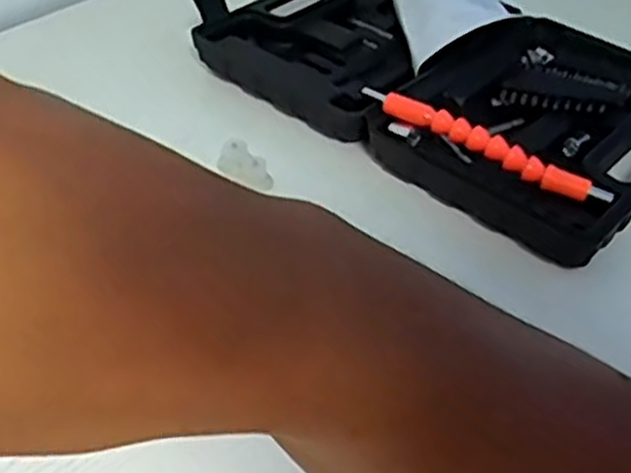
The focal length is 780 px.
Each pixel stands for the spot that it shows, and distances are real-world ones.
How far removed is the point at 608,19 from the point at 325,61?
53.2 cm

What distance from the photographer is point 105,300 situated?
0.13 metres

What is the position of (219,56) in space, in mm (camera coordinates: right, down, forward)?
(-70, -133, 582)

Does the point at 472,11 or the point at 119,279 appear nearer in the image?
the point at 119,279

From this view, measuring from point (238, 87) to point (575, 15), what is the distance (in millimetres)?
609

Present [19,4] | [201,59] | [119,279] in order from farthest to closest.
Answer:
[19,4]
[201,59]
[119,279]

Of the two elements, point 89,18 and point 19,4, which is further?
point 19,4

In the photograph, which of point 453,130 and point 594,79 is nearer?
point 453,130

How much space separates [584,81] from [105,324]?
51.0 centimetres

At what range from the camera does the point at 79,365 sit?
12.8 centimetres

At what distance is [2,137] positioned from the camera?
0.13m

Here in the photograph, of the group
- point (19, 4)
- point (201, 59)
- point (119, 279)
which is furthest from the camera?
point (19, 4)

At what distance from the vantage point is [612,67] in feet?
1.88

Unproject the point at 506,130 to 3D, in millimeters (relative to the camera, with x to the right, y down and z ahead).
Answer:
(134, -74, 544)

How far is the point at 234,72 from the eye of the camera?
0.58 m

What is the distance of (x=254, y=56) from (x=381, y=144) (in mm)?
126

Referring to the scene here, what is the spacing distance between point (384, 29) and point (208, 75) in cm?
15.1

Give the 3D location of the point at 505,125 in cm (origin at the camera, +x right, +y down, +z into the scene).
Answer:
(13.4, -7.8, 54.6)

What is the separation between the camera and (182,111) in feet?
1.96

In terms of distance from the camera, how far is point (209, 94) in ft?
1.96

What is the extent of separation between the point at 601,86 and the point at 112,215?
1.626 feet

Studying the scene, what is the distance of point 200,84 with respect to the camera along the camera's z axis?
0.60 metres

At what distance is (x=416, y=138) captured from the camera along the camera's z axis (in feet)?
1.65
